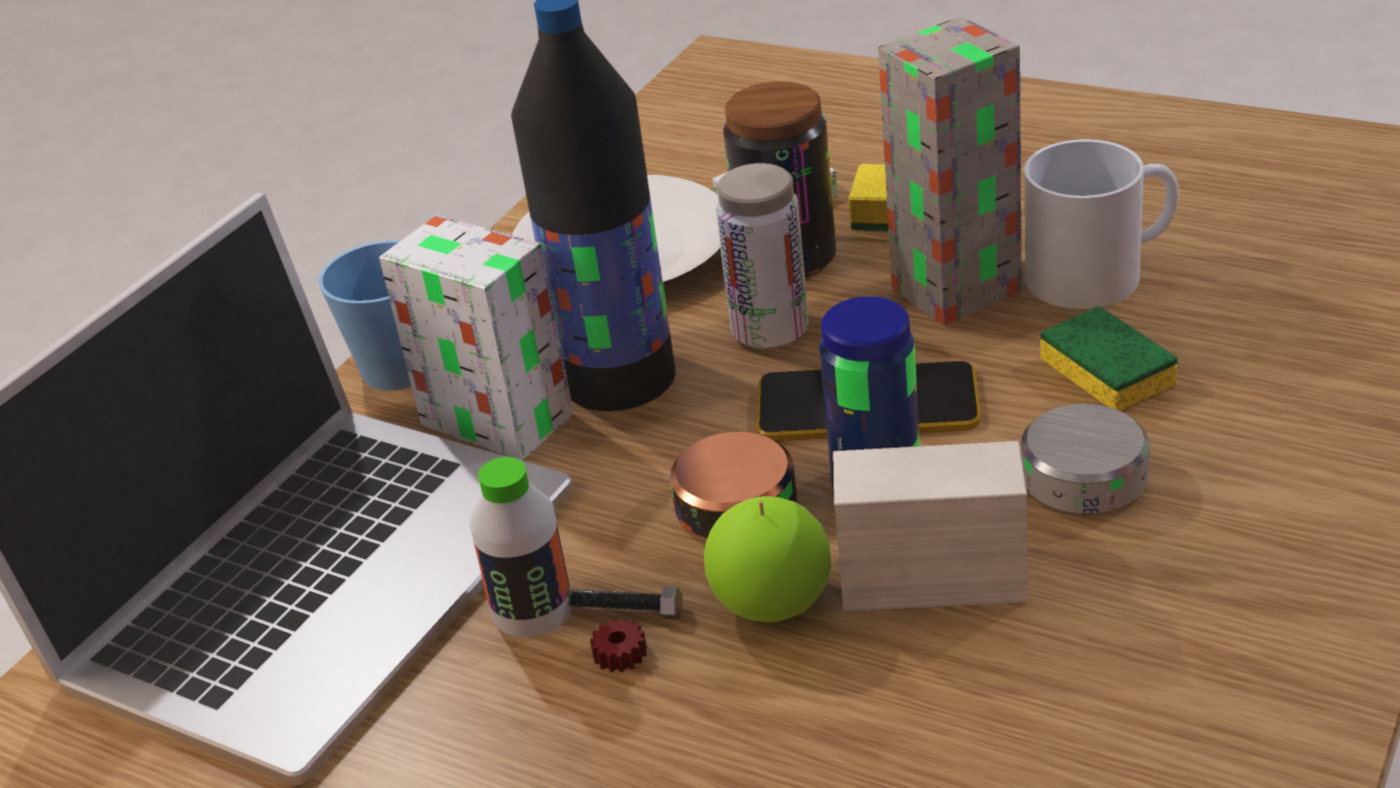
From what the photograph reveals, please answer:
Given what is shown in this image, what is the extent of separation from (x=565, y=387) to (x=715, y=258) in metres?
0.235

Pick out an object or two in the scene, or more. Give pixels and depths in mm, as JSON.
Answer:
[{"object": "box", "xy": [953, 167], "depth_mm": 1336}, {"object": "gear", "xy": [618, 645], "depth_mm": 1145}]

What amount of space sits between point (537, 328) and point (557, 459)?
0.323 ft

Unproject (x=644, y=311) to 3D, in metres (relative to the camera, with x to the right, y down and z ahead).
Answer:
(-0.040, -0.060, 1.332)

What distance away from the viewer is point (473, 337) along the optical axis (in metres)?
1.281

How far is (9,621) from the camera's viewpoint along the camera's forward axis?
2210 millimetres

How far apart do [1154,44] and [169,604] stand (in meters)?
2.305

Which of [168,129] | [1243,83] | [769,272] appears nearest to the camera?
[769,272]

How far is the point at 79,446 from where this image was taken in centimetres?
117.6

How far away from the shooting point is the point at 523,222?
1565 millimetres

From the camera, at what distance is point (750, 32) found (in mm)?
3310

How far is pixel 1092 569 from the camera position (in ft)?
3.852

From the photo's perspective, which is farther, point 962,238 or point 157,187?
point 157,187

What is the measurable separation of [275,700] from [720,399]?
40.6 centimetres

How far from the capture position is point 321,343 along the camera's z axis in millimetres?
1352

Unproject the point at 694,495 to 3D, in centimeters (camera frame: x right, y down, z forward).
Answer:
(-0.4, 6.8, 122.3)

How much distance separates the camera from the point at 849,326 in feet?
3.866

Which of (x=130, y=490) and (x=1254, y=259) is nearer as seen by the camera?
(x=130, y=490)
